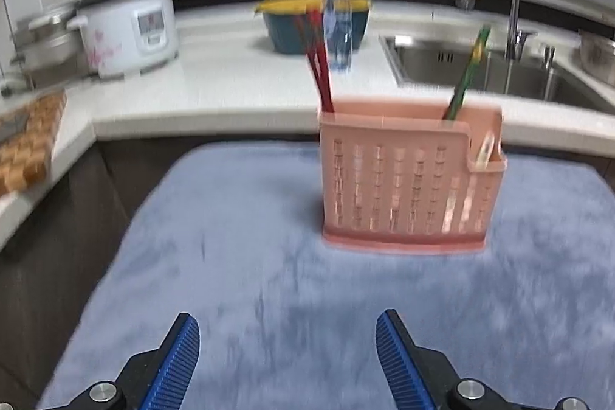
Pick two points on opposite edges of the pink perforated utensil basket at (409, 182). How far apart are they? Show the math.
Physical span ≈ 15.8 cm
Opposite edges: (392, 251), (417, 99)
Span in pixels = √((417 - 392)² + (251 - 99)²) = 154 px
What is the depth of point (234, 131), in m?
0.59
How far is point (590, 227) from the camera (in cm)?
36.3
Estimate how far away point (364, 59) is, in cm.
75.2
